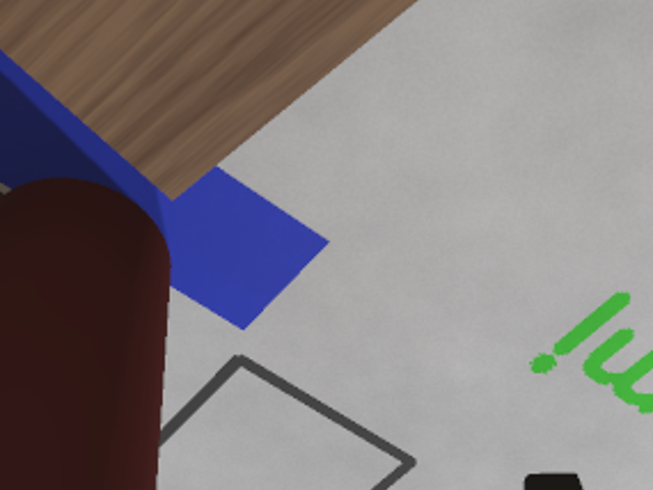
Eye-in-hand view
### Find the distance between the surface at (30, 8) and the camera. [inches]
The surface at (30, 8) sits about 6.2in away.

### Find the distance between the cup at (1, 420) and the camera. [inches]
The cup at (1, 420) sits about 6.5in away.

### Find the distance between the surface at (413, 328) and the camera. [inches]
The surface at (413, 328) sits about 10.3in away.

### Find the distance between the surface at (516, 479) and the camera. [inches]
The surface at (516, 479) sits about 11.5in away.

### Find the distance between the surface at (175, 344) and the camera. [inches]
The surface at (175, 344) sits about 10.5in away.

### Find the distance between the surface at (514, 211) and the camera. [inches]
The surface at (514, 211) sits about 9.6in away.

